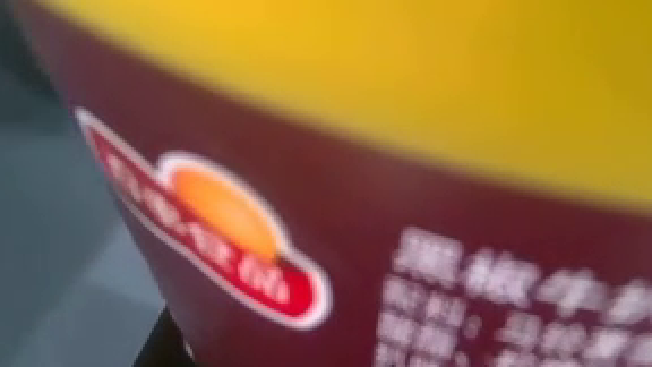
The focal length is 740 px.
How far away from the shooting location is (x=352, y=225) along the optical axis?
3.9cm

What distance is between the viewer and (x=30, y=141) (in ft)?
1.07

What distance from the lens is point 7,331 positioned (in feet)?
0.91

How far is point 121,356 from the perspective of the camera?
0.28 m

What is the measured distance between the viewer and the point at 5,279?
28.8cm

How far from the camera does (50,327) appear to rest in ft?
0.91
